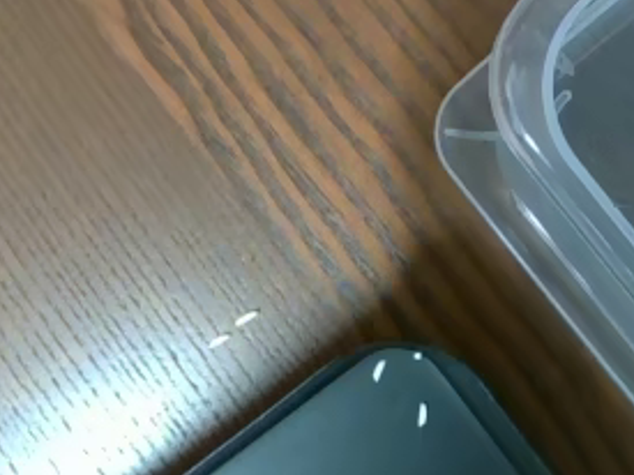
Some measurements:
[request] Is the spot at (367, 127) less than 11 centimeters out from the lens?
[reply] no
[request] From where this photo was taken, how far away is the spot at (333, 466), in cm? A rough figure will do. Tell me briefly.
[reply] It's 22 centimeters away.
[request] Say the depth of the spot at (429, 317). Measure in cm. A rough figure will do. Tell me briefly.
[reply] Approximately 22 centimeters.
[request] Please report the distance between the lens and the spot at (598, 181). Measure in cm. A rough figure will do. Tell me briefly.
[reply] 22 centimeters, roughly.
